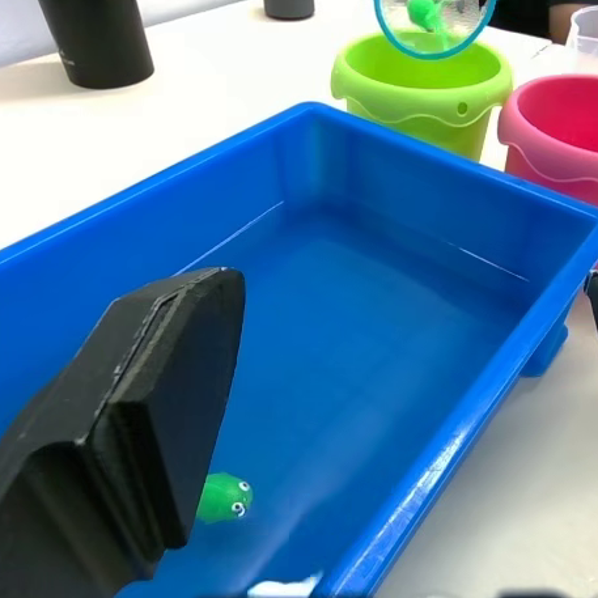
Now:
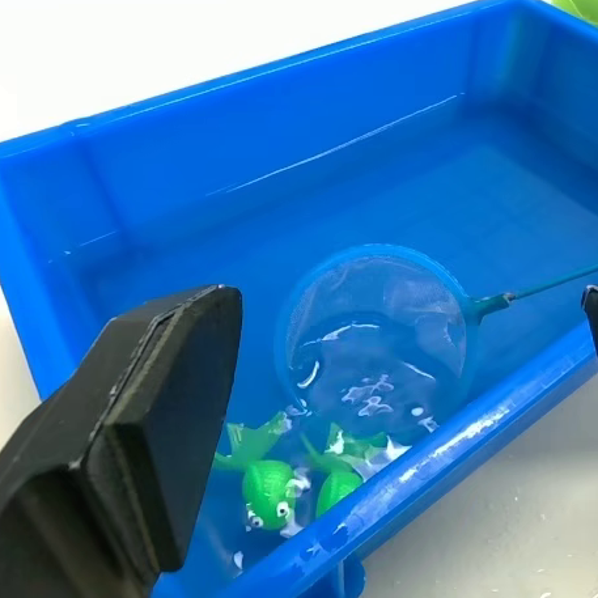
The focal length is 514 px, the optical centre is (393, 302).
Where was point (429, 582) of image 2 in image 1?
out of view
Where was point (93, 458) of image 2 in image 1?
on the gripper
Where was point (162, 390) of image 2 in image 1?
on the gripper
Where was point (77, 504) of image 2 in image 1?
on the gripper
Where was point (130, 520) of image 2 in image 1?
on the gripper
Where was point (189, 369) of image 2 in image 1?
on the gripper
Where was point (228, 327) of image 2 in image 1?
on the gripper
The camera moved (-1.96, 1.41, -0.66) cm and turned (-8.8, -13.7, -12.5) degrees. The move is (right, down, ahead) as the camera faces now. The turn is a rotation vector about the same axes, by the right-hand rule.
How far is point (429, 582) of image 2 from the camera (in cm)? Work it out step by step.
Match in image 1: out of view, so can't triangulate
Estimated depth ≈ 18.6 cm
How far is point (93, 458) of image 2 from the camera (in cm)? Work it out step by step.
Match in image 1: it moves with the camera, so can't triangulate
Estimated depth ≈ 5.5 cm
